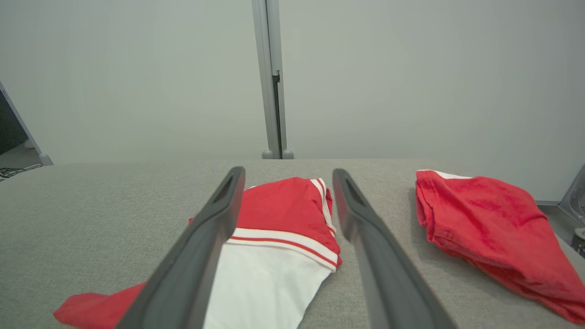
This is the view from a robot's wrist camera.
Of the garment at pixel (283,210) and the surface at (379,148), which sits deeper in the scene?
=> The surface at (379,148) is further away.
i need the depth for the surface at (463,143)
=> Depth: 67.6 cm.
